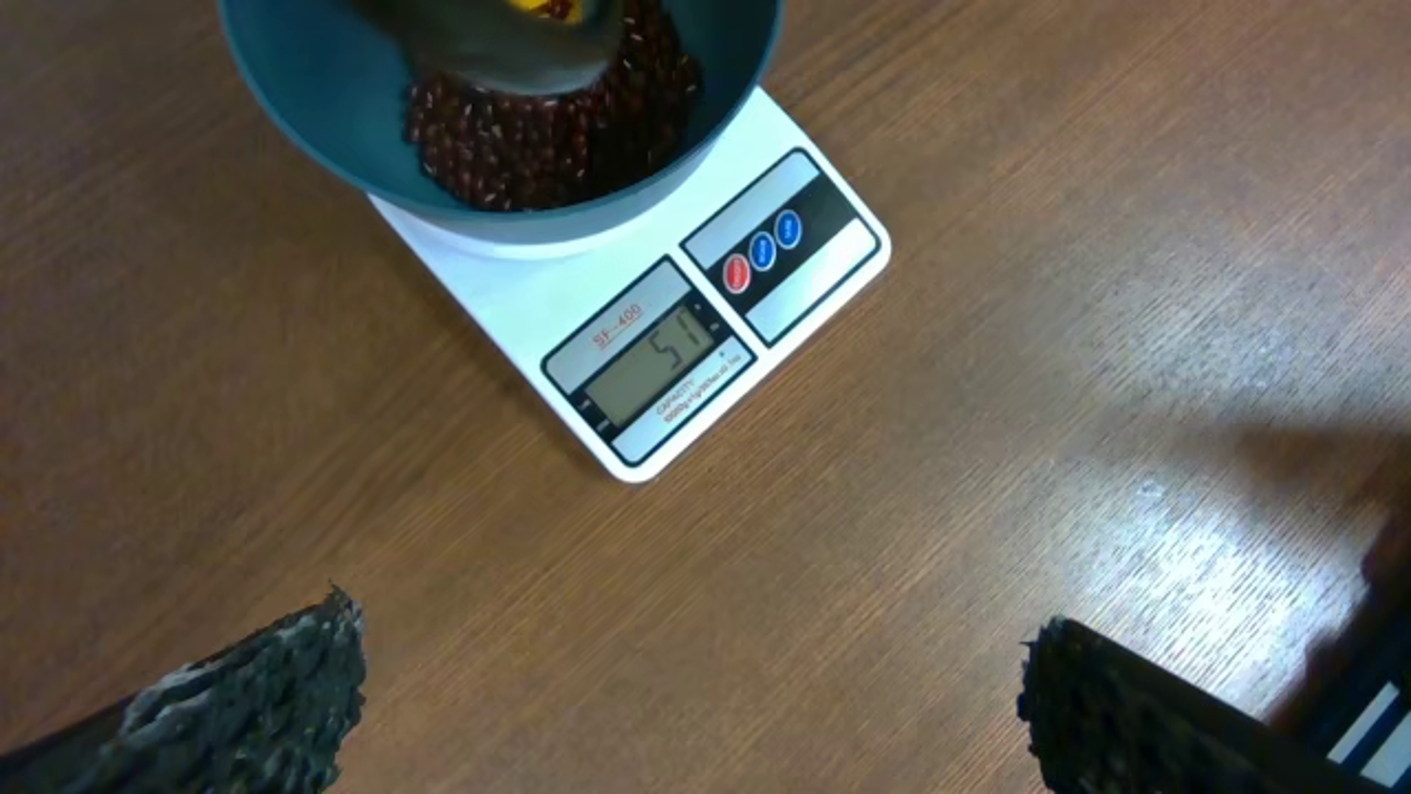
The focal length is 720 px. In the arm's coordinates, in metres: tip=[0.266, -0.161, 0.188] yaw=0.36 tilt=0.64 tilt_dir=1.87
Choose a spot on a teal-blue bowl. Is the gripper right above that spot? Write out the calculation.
Teal-blue bowl: pixel (320, 65)
Going straight down, the gripper lands at: (680, 570)
Offset right in the image ≈ -0.126 m
Offset up in the image ≈ 0.170 m
Image right, in the arm's axes = (cos(yaw), sin(yaw)) = (cos(0.36), sin(0.36)) = (0.936, 0.352)
Image up, in the arm's axes = (-sin(yaw), cos(yaw)) = (-0.352, 0.936)
Move = offset right * image right + offset up * image up = -0.126 * (0.936, 0.352) + 0.170 * (-0.352, 0.936) = (-0.178, 0.115) m
Goal = tip + move = (0.266, -0.161) + (-0.178, 0.115) = (0.088, -0.046) m
Distance to move = sqrt((-0.178)^2 + 0.115^2) = 0.212 m
Lined up (within 0.02 m)? 0.212 >= 0.02, so no
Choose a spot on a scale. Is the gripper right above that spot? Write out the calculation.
Scale: pixel (644, 323)
Going straight down, the gripper lands at: (680, 570)
Offset right in the image ≈ -0.016 m
Offset up in the image ≈ 0.097 m
Image right, in the arm's axes = (cos(yaw), sin(yaw)) = (cos(0.36), sin(0.36)) = (0.936, 0.352)
Image up, in the arm's axes = (-sin(yaw), cos(yaw)) = (-0.352, 0.936)
Move = offset right * image right + offset up * image up = -0.016 * (0.936, 0.352) + 0.097 * (-0.352, 0.936) = (-0.049, 0.085) m
Goal = tip + move = (0.266, -0.161) + (-0.049, 0.085) = (0.217, -0.076) m
Distance to move = sqrt((-0.049)^2 + 0.085^2) = 0.098 m
Lined up (within 0.02 m)? 0.098 >= 0.02, so no
